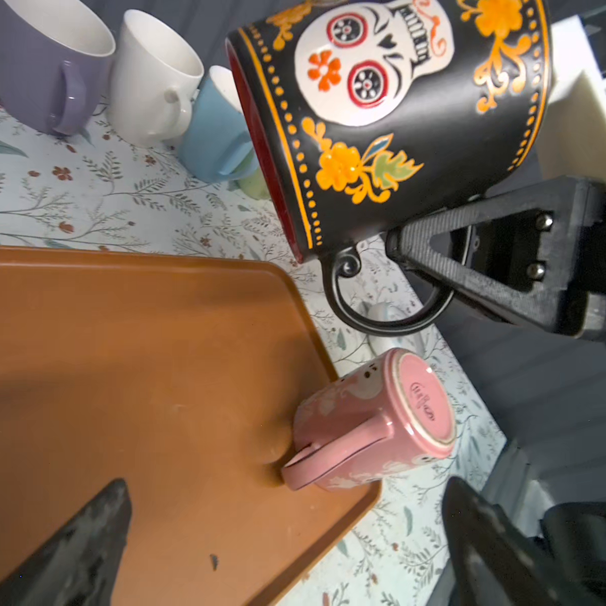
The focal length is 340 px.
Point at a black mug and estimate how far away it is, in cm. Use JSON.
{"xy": [394, 97], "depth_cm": 12.5}
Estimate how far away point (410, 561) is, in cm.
33.5
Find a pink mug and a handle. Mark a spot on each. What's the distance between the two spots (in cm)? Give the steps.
Pink mug: pixel (374, 425), depth ≈ 24.9 cm
Handle: pixel (317, 459), depth ≈ 24.8 cm
Difference across the image ≈ 4.8 cm
Depth difference = 24.9 − 24.8 = 0.1 cm
Distance = √(difference across the image² + depth difference²) = √(4.8² + 0.1²) = 4.8 cm
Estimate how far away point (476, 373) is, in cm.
65.7
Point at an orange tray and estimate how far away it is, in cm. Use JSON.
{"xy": [7, 377], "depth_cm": 20.6}
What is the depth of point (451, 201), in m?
0.160
